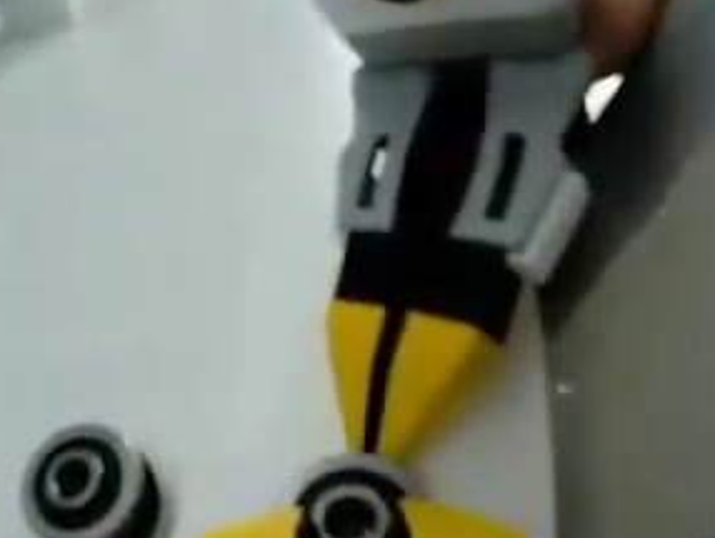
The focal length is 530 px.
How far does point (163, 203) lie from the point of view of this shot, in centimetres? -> ~25.7 cm
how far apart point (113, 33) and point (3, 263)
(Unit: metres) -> ~0.394 m
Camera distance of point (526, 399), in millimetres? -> ~165 mm
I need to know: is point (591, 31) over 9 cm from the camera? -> yes
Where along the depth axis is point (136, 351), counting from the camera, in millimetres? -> ~189 mm
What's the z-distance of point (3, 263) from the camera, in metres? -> ~0.234 m
